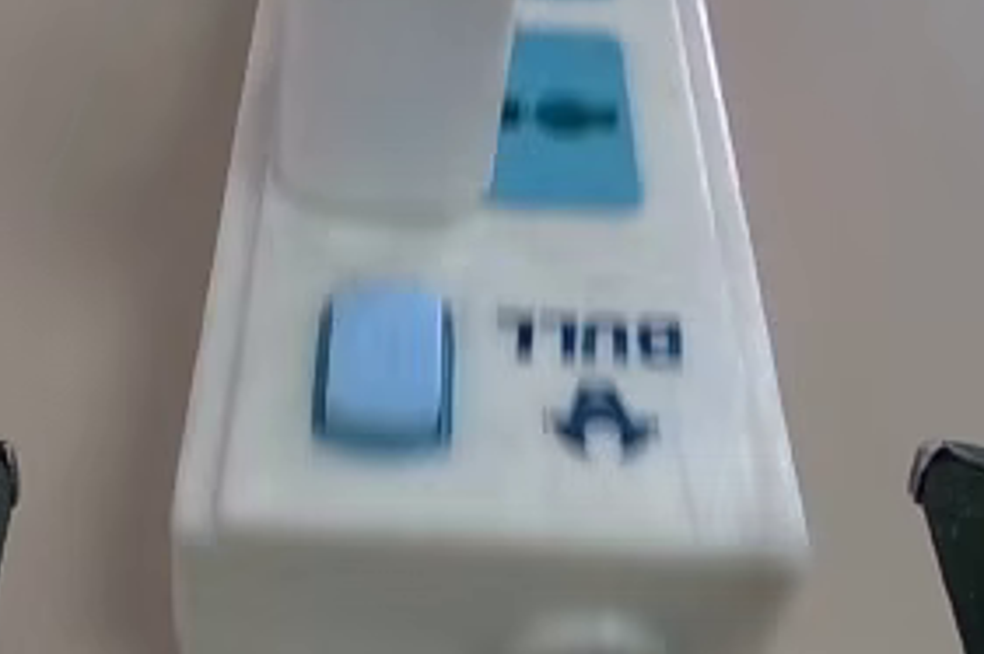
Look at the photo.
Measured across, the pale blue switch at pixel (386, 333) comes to 1.3 cm.
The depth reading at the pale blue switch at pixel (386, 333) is 13.7 cm.
